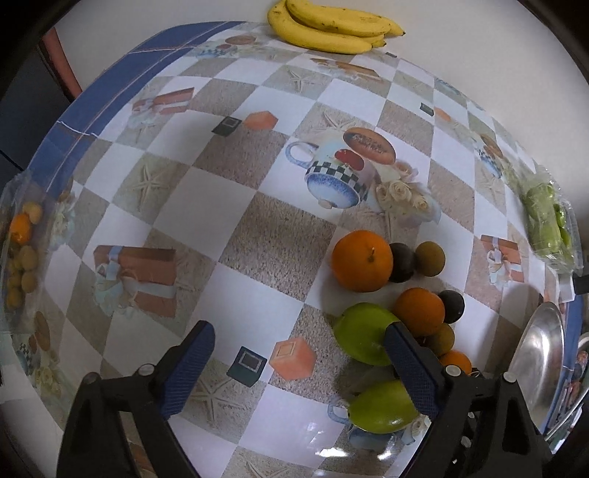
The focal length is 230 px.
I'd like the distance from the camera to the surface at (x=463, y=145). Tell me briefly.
Along the camera's viewing axis, the surface at (x=463, y=145) is 0.202 m out.

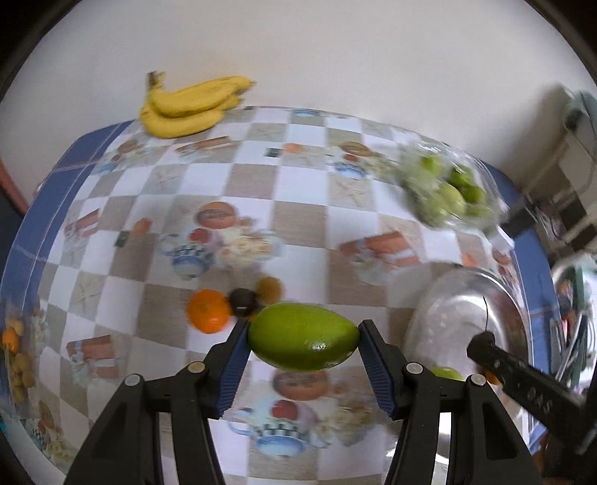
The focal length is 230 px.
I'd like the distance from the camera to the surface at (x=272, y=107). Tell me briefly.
Along the camera's viewing axis, the surface at (x=272, y=107) is 0.374 m out.

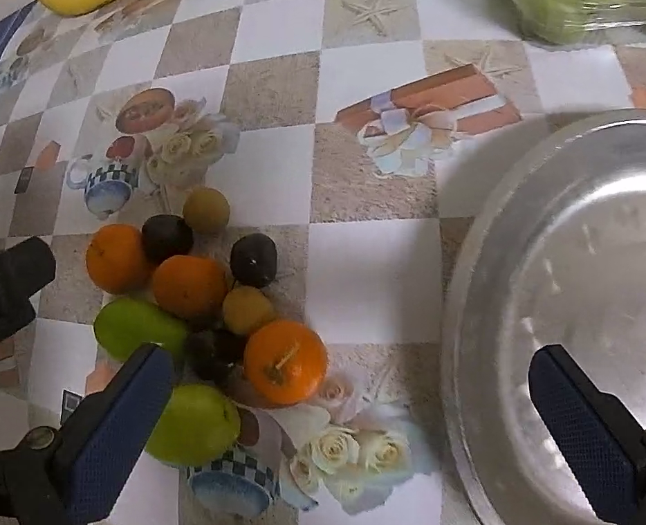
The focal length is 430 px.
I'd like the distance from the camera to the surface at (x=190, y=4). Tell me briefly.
Along the camera's viewing axis, the surface at (x=190, y=4) is 0.302 m out.

